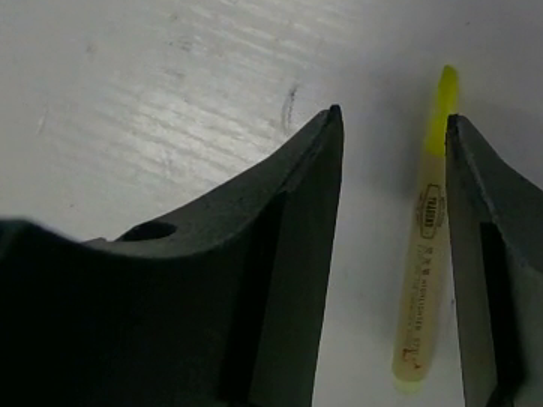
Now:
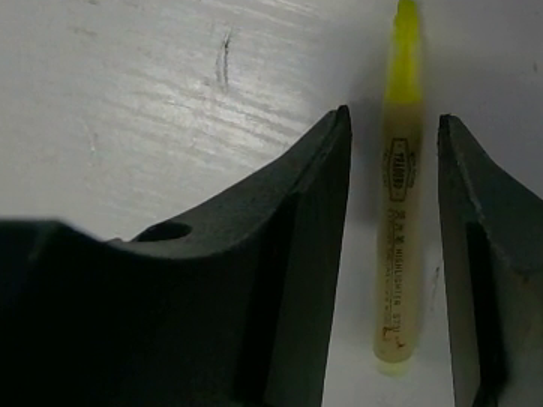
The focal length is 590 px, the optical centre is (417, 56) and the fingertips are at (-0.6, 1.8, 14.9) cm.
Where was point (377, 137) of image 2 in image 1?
[415, 183]
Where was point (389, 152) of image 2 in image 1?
[424, 195]
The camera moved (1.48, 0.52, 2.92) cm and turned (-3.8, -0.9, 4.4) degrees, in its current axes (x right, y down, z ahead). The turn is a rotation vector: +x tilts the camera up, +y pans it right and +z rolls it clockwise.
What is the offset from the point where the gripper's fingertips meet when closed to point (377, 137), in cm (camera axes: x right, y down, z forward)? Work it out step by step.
Same point in image 1: (415, 183)
Lens distortion: small
Corrected for the turn = (415, 183) rotated by (3.8, 0.9, -4.4) degrees = (432, 142)
Disparity in x = 432 - 377 = 55 px
Pixels from centre = 432 - 417 = 15 px
Depth = (focal length * move right - pixels from centre * move ahead) / disparity = (590 * 1.48 - 15 * 2.92) / 55 = (873.2 - 43.8) / 55 = 829.4 / 55 = 15.1 cm
Right of the camera = (x - centre x) * depth / focal length = (377 - 417) * 15.1 / 590 = -1.0 cm
Down from the camera = (y - centre y) * depth / focal length = (137 - 56) * 15.1 / 590 = 2.1 cm
From the fingertips = (right, down, depth) - fingertips = (-1.0, 2.1, 15.1) - (-0.6, 1.8, 14.9) = (-0.4, 0.3, 0.2) cm
Would closing now pinch that exact spot? yes
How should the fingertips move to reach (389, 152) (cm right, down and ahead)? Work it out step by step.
Same point in image 1: (424, 195)
Lens distortion: small
Corrected for the turn = (424, 195) rotated by (3.8, 0.9, -4.4) degrees = (442, 153)
Disparity in x = 442 - 389 = 53 px
Pixels from centre = 442 - 417 = 25 px
Depth = (focal length * move right - pixels from centre * move ahead) / disparity = (590 * 1.48 - 25 * 2.92) / 53 = (873.2 - 73) / 53 = 800.2 / 53 = 15.1 cm
Right of the camera = (x - centre x) * depth / focal length = (389 - 417) * 15.1 / 590 = -0.7 cm
Down from the camera = (y - centre y) * depth / focal length = (152 - 56) * 15.1 / 590 = 2.5 cm
From the fingertips = (right, down, depth) - fingertips = (-0.7, 2.5, 15.1) - (-0.6, 1.8, 14.9) = (-0.1, 0.7, 0.2) cm
Would closing now pinch that exact spot? yes
